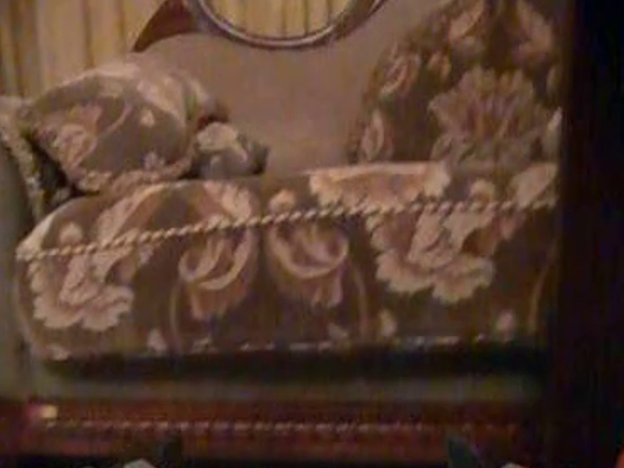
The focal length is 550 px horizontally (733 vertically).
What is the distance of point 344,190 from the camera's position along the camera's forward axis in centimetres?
94.1

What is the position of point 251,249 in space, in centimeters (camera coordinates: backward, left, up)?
(-91.9, 10.4, -2.0)

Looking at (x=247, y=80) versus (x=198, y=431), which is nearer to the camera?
(x=198, y=431)

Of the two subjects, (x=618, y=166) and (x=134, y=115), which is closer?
(x=618, y=166)

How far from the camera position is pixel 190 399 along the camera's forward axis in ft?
3.422

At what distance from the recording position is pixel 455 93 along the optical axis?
1468 mm

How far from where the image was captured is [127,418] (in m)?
1.053

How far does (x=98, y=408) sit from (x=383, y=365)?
0.559 metres

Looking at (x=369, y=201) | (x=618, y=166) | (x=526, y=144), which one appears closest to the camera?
(x=618, y=166)

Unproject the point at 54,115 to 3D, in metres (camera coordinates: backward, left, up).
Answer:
(-1.067, 0.511, 0.176)

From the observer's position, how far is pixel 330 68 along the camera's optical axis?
1.780 meters

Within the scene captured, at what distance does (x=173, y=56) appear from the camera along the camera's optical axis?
1830 mm

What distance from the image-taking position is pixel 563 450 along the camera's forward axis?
0.611m

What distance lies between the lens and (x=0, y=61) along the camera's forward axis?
98.02 inches

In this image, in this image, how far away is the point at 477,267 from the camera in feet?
2.924

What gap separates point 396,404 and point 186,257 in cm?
43.3

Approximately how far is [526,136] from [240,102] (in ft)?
2.799

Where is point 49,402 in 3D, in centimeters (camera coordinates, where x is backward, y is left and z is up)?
(-105.4, 52.4, -25.3)

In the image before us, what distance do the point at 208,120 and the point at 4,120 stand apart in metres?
0.713

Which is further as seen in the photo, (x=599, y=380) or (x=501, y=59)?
(x=501, y=59)

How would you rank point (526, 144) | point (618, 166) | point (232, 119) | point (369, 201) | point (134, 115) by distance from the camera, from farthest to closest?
point (232, 119)
point (526, 144)
point (134, 115)
point (369, 201)
point (618, 166)

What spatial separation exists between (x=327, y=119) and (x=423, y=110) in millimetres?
349

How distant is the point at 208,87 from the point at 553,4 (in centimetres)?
102.0
